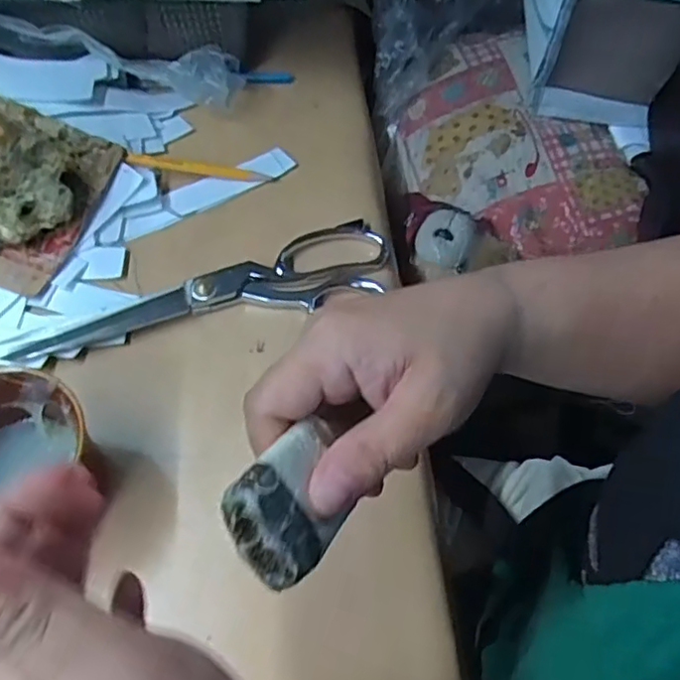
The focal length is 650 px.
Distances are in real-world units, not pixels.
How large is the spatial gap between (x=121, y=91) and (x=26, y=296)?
0.631 feet

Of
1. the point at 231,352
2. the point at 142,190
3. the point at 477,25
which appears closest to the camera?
the point at 231,352

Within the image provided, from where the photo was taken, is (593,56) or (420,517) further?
(593,56)

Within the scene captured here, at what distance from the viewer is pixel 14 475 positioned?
33.7cm

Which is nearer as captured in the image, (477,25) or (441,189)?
(441,189)

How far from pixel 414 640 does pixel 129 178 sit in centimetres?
34.6

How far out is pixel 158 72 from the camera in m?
0.47

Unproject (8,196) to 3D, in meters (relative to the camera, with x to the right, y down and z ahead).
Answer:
(-0.202, -0.087, 0.392)

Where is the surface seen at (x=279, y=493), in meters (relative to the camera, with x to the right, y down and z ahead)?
(-0.019, 0.049, 0.203)

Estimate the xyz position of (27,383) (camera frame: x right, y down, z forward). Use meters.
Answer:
(-0.158, 0.022, 0.323)

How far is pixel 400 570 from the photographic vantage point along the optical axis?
328mm

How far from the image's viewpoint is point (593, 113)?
51.9 cm

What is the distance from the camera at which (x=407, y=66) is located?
547 millimetres

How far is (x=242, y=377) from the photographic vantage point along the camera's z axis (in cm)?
38.8

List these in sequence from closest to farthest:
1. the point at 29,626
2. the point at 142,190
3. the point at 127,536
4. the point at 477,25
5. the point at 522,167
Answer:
the point at 29,626
the point at 127,536
the point at 142,190
the point at 522,167
the point at 477,25

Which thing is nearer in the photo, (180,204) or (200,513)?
(200,513)

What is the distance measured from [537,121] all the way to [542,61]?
0.160 feet

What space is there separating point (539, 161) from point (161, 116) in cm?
29.8

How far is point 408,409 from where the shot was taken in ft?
0.71

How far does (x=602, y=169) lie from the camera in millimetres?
512

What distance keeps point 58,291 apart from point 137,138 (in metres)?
0.14

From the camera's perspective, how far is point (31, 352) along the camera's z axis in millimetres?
388

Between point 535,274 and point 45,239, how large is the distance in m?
0.32
